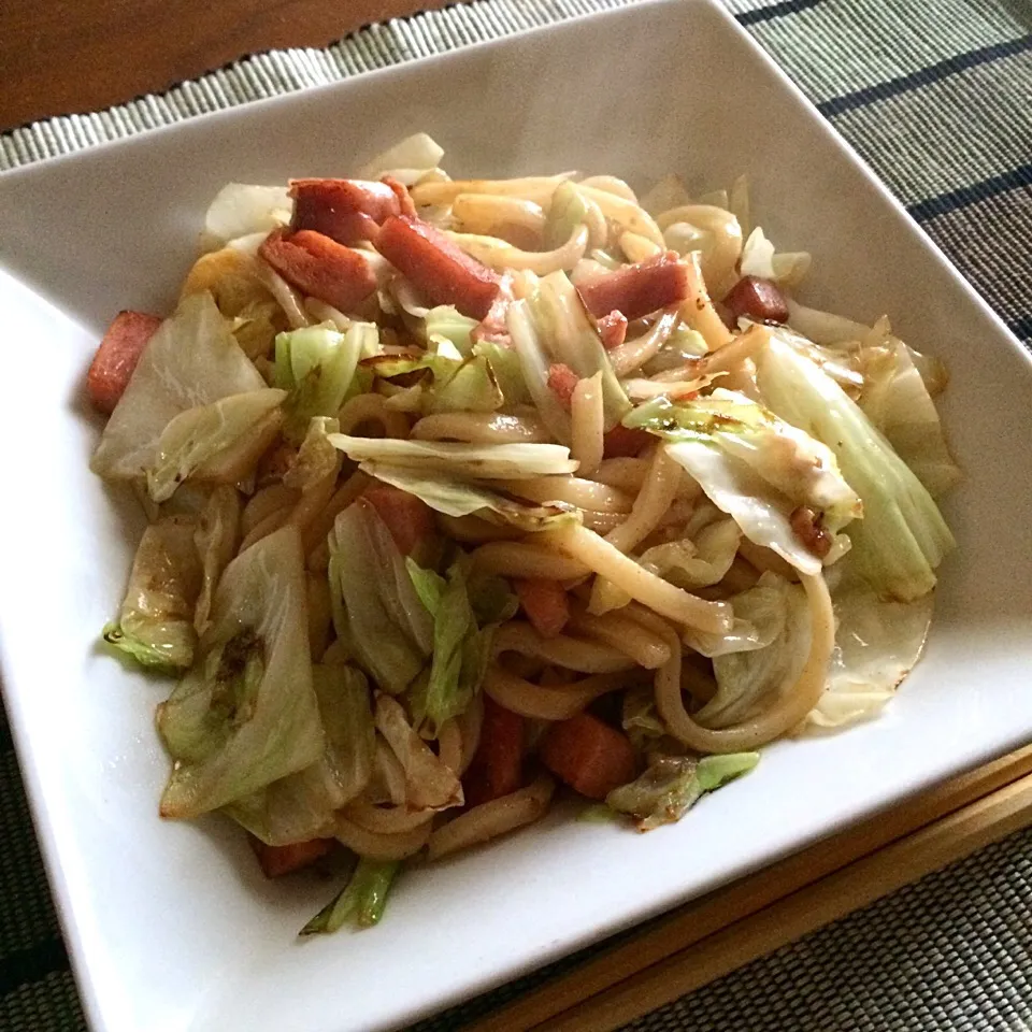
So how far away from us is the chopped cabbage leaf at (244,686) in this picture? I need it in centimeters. Depth: 29.4 cm.
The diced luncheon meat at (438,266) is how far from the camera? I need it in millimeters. Somewhere near 331 mm.
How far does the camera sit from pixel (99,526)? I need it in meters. That's 0.315 m.
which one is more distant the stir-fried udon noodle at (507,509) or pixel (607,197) Pixel (607,197) is the more distant one.
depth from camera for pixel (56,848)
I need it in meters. It's roughly 0.263 m from the lens.
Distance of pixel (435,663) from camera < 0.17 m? no
